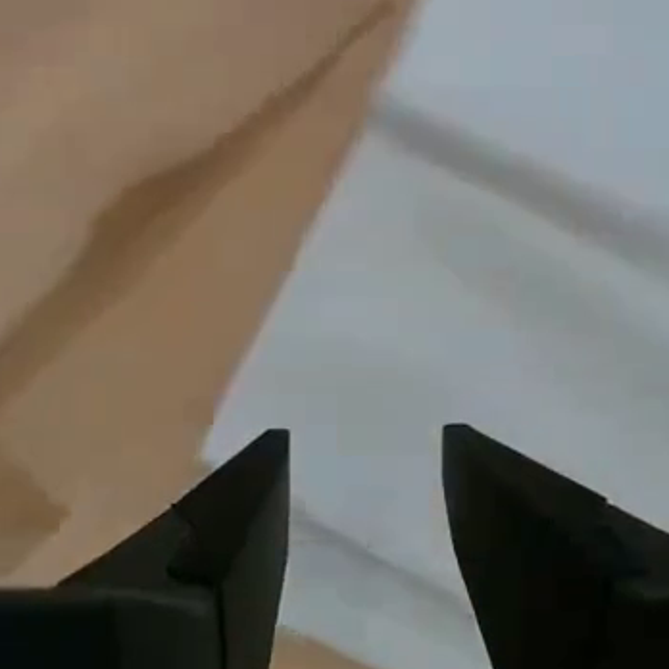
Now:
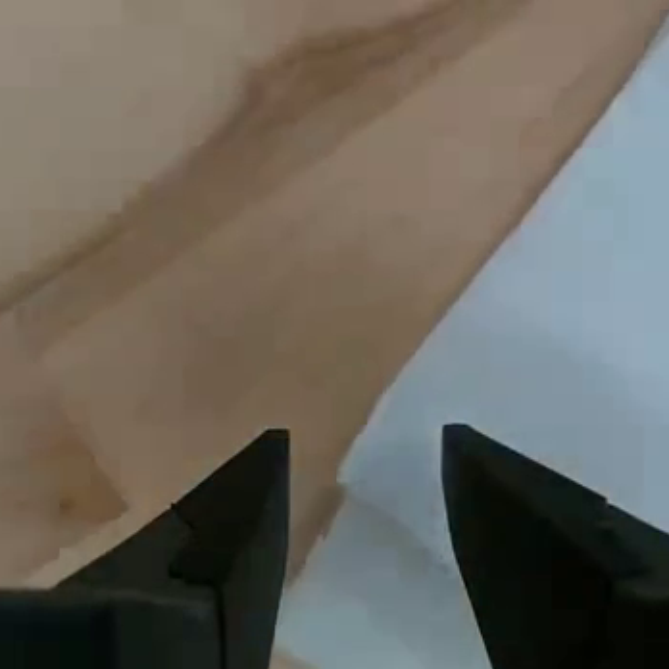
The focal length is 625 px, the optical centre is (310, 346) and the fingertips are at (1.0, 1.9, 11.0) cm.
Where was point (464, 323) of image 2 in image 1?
[276, 340]
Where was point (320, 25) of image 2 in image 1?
[152, 168]
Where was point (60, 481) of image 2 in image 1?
[13, 504]
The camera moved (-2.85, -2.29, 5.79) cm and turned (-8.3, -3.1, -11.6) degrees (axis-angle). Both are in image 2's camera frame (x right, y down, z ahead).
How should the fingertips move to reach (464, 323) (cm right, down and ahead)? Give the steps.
In image 1: (276, 340)
Lens distortion: small
With the camera's turn undone = (276, 340) rotated by (8.3, 3.1, 11.6) degrees = (321, 246)
Disparity in x = 321 - 464 = -143 px
Pixels from centre = 321 - 310 = 11 px
Depth = (focal length · move right - pixels from centre · move ahead) / disparity = (625 · (-2.85) - 11 · 5.79) / (-143) = (-1781.25 - 63.69) / (-143) = -1844.94 / (-143) = 12.9 cm
Right of the camera = (x - centre x) · depth / focal length = (464 - 310) · 12.9 / 625 = 3.2 cm
Down from the camera = (y - centre y) · depth / focal length = (323 - 346) · 12.9 / 625 = -0.5 cm
Offset = (right, down, depth) - fingertips = (3.2, -0.5, 12.9) - (1.0, 1.9, 11.0) = (2.2, -2.4, 1.9) cm
Between the fingers? no
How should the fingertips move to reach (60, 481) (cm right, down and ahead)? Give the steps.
In image 1: (13, 504)
Lens distortion: small
With the camera's turn undone = (13, 504) rotated by (8.3, 3.1, 11.6) degrees = (43, 352)
Disparity in y = 352 - 481 = -129 px
Pixels from centre = 352 - 346 = 6 px
Depth = (focal length · move down - pixels from centre · move ahead) / disparity = (625 · (-2.29) - 6 · 5.79) / (-129) = (-1431.25 - 34.74) / (-129) = -1465.99 / (-129) = 11.4 cm
Right of the camera = (x - centre x) · depth / focal length = (60 - 310) · 11.4 / 625 = -4.6 cm
Down from the camera = (y - centre y) · depth / focal length = (481 - 346) · 11.4 / 625 = 2.5 cm
Offset = (right, down, depth) - fingertips = (-4.6, 2.5, 11.4) - (1.0, 1.9, 11.0) = (-5.6, 0.6, 0.4) cm
Between the fingers? no
